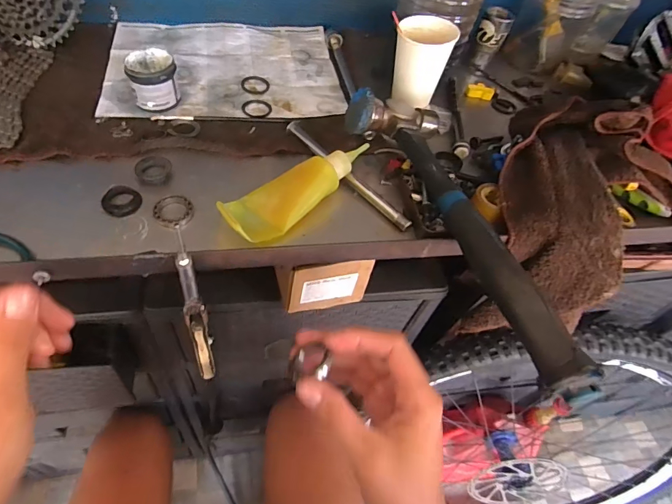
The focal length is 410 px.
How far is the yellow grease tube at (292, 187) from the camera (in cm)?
39.9
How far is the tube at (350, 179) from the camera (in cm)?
43.5
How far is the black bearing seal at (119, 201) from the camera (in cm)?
38.7
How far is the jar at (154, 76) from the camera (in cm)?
46.9
